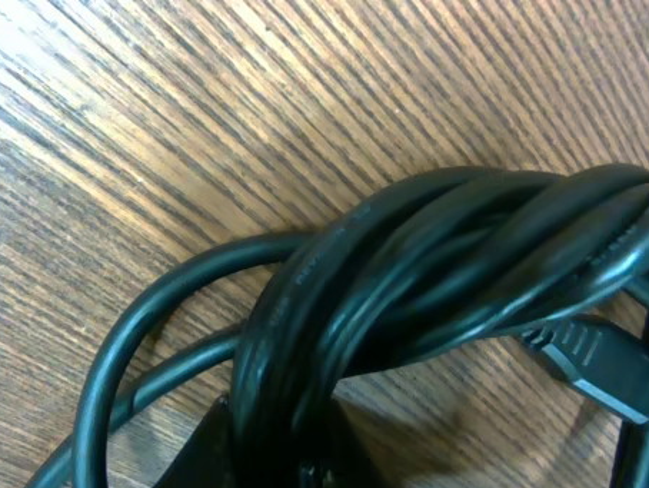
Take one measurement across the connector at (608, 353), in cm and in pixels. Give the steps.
Actual size ≈ 1.6 cm
Endpoints: (584, 393), (623, 330)
Size in pixels = sqrt((623 - 584)^2 + (393 - 330)^2) = 74 px
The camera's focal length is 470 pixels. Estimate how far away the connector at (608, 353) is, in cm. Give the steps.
Distance from the camera = focal length * actual size / size in pixels = 470 * 1.6 / 74 = 10.2 cm
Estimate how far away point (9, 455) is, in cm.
9.2
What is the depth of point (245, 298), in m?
0.090
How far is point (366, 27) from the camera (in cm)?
7.7
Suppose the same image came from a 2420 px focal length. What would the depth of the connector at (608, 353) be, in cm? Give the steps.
Distance from the camera = focal length * actual size / size in pixels = 2420 * 1.6 / 74 = 52.3 cm
